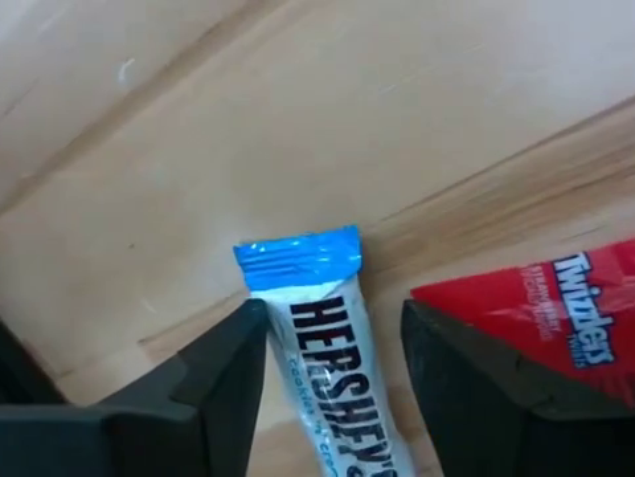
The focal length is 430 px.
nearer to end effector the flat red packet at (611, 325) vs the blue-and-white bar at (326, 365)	the blue-and-white bar
